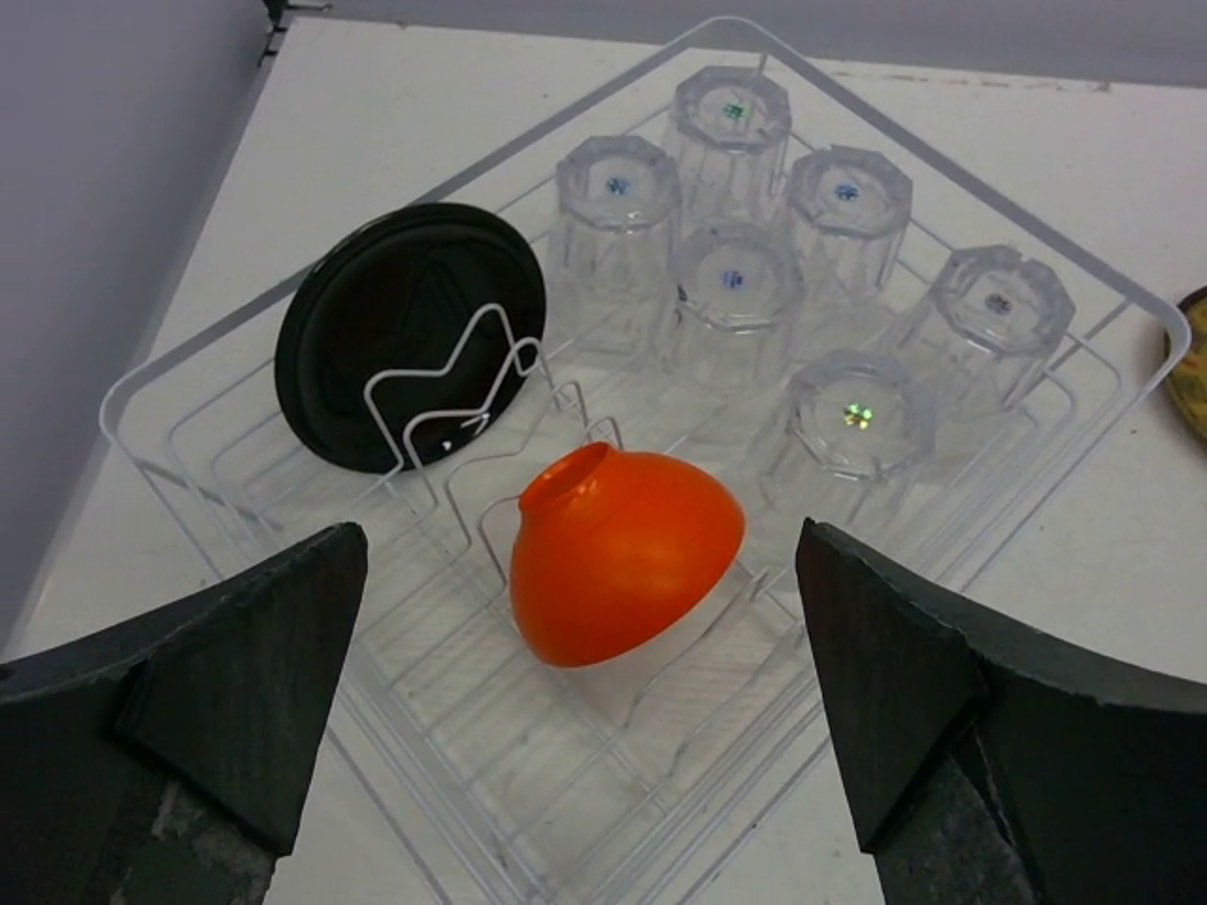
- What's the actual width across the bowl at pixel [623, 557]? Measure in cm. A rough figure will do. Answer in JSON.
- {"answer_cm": 10}
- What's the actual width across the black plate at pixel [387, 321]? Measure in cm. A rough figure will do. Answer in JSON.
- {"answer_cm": 15}
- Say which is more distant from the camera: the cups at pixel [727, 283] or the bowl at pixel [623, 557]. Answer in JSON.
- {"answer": "cups"}
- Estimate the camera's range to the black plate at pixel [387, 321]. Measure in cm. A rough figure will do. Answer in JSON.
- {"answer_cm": 34}
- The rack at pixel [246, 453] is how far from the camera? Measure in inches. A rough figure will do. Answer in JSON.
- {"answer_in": 17}
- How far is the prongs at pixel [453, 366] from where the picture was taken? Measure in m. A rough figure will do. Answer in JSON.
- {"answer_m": 0.38}
